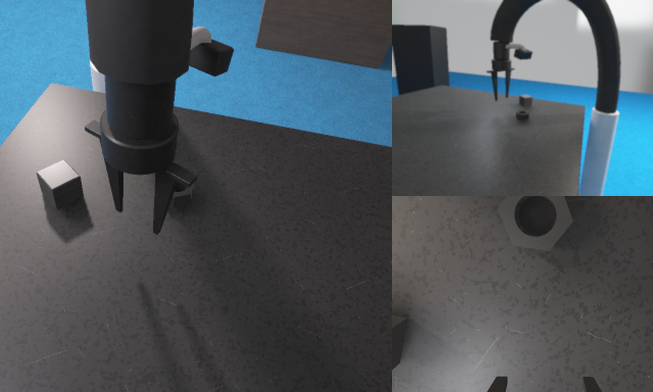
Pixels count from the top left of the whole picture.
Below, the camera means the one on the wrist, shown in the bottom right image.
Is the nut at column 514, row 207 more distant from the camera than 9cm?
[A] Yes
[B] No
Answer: A
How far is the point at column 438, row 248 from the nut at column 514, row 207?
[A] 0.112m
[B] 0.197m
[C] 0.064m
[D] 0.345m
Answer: C
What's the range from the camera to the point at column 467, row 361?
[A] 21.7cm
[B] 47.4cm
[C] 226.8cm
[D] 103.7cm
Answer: A
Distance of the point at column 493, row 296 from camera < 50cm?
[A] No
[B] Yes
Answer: B
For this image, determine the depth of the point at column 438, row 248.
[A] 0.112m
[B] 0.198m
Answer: B
